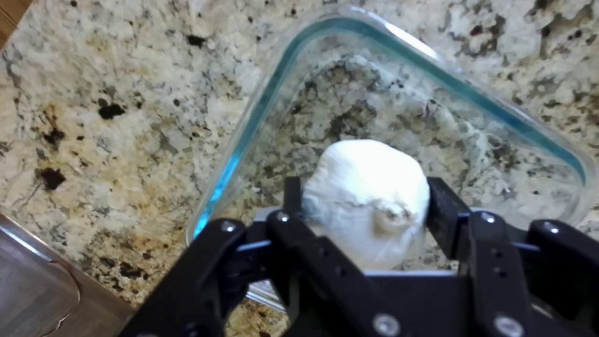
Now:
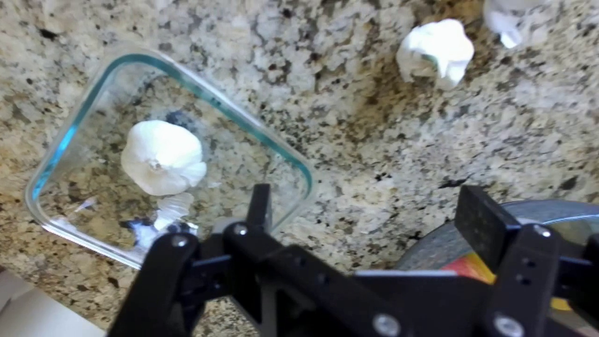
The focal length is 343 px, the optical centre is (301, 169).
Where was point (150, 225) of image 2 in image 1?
hidden
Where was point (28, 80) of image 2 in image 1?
[175, 102]
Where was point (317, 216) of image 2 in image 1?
hidden
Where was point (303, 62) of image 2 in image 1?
[523, 14]
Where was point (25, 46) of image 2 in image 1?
[171, 60]
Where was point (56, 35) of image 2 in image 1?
[204, 40]
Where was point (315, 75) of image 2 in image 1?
[542, 30]
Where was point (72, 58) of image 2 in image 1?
[221, 66]
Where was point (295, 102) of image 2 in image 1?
[509, 76]
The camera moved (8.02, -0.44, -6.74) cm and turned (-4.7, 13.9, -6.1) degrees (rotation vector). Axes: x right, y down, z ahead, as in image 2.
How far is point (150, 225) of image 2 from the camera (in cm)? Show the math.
Match in image 1: hidden, so can't triangulate
Estimated depth ≈ 34.0 cm
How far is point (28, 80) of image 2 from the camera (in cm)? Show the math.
Match in image 1: (175, 102)
Lens distortion: small
Corrected for the turn = (175, 102) rotated by (4.7, -13.9, 6.1) degrees = (76, 41)
Disparity in x = 76 - 28 = 48 px
Pixels from centre = 76 - 301 = -225 px
Depth = (focal length * move right - pixels from centre * move ahead) / disparity = (343 * 8.02 - (-225) * (-6.74)) / 48 = (2750.86 - 1516.5) / 48 = 1234.36 / 48 = 25.7 cm
